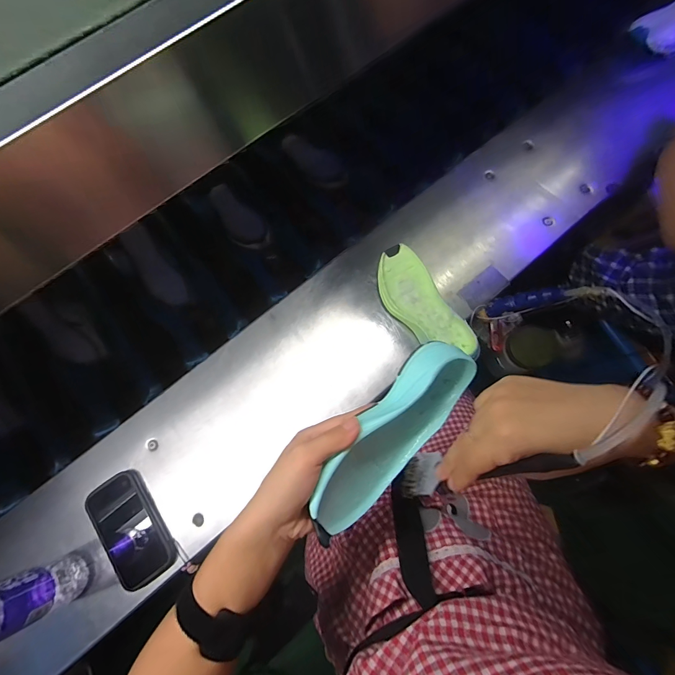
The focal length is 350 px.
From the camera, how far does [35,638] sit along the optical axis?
507 millimetres

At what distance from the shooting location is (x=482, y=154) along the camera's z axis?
28.13 inches

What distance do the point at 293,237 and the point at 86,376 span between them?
486 millimetres

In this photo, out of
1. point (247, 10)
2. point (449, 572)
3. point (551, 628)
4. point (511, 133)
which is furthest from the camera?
point (511, 133)

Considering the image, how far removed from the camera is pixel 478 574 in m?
0.360

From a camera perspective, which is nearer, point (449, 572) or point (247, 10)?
point (449, 572)

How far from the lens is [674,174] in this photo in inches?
22.44

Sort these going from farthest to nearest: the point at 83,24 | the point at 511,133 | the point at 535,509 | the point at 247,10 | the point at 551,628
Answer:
the point at 511,133 → the point at 247,10 → the point at 535,509 → the point at 551,628 → the point at 83,24

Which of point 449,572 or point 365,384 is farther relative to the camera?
point 365,384

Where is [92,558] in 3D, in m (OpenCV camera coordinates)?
(-0.362, 0.326, 0.510)

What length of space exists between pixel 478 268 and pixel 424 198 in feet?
0.574

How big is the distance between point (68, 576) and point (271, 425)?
1.150 ft

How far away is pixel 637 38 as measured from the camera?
737 mm

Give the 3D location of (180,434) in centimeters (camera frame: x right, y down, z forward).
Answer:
(-25.3, 15.6, 55.6)

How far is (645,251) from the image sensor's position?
0.699m

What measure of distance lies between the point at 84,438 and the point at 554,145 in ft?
3.898

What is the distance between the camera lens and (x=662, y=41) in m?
0.761

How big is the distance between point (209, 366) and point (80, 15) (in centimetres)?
45.0

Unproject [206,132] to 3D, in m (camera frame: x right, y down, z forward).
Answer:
(-0.211, -0.331, 0.558)

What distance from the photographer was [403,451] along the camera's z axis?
0.339m

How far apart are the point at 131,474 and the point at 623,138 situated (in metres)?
1.114

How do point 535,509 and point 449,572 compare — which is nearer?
point 449,572

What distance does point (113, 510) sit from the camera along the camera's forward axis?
1.705ft
